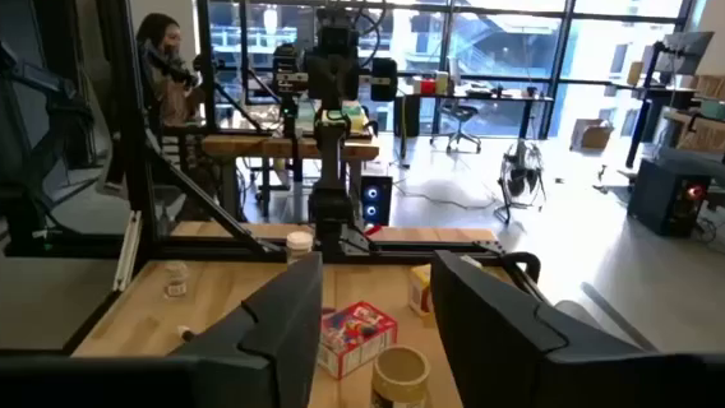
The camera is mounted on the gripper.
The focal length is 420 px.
Question: I'd like the distance from the camera to the spot at (476, 156).
Answer: About 4.49m

Question: How far is the spot at (45, 267) from where the picture was taken?
Answer: About 2.23m

Question: The spot at (701, 242) from the spot at (75, 195), distance?
Answer: About 4.69m

Question: Given 1.5m, is the spot at (701, 242) nearer the camera than that?
Answer: No

